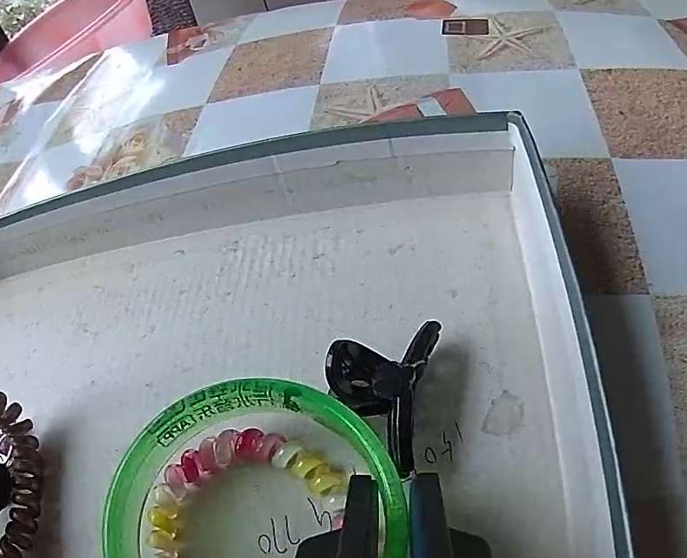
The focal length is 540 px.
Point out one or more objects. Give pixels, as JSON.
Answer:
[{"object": "green bangle", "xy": [158, 452]}]

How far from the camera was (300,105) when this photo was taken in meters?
0.25

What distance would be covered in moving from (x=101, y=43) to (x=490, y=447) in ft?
2.96

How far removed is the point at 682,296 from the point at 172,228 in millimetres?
188

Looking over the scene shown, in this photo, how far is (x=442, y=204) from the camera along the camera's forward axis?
18.9 centimetres

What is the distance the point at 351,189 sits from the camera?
191 millimetres

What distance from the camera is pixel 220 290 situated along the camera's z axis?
0.616 ft

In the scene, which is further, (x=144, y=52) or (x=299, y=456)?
(x=144, y=52)

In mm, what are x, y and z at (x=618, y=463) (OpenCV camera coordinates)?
(56, 37, 96)

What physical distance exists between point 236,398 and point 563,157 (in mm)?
150

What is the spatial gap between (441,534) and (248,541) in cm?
6.7

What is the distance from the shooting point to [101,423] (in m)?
0.17

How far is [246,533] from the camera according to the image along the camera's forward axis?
133 millimetres

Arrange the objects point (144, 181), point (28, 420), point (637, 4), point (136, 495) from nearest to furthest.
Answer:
point (136, 495), point (28, 420), point (144, 181), point (637, 4)

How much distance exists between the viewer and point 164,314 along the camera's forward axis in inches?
7.38

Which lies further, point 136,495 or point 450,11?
point 450,11

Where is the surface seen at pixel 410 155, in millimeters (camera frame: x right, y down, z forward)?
(22, -43, 179)

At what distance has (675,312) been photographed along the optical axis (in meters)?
0.15
